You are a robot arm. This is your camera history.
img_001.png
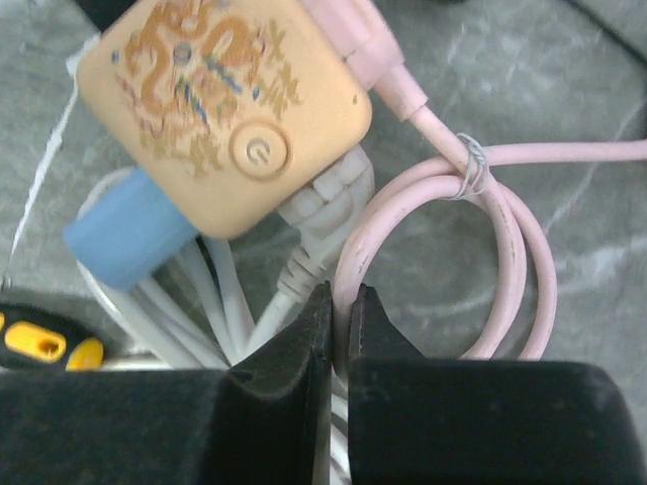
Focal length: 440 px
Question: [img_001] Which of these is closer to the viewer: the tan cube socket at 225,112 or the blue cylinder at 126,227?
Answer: the tan cube socket

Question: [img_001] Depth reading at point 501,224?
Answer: 0.144 m

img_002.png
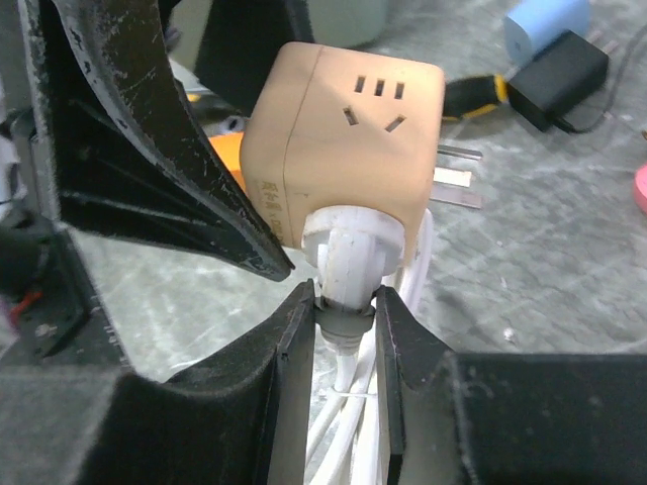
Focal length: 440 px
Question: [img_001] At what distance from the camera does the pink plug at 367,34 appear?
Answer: 0.108 m

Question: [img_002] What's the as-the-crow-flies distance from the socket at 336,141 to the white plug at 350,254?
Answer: 0.033 m

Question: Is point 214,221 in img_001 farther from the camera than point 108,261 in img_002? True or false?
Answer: false

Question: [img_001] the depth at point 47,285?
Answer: 0.201 m

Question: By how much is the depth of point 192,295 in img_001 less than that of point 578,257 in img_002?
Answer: 0.039 m

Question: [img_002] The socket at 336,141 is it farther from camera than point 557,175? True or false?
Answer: false

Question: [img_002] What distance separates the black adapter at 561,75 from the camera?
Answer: 0.242 m

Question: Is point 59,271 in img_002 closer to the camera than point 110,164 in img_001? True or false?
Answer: false

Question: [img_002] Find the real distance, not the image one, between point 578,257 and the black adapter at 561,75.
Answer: 0.107 m

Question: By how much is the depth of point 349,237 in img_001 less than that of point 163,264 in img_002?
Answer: 0.253 m

